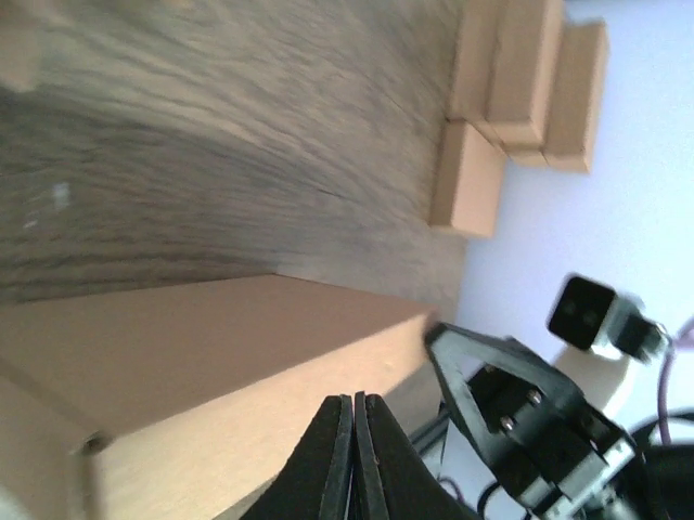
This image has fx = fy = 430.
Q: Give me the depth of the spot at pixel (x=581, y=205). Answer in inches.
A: 26.3 in or so.
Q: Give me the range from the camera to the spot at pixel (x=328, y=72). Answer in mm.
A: Roughly 337 mm.
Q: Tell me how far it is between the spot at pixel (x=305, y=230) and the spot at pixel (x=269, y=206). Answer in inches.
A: The distance is about 1.8 in.
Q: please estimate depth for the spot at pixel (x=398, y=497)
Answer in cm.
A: 5.3 cm or so.
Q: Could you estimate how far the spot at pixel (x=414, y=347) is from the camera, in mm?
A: About 222 mm.
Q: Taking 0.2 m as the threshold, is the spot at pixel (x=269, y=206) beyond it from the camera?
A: Yes.
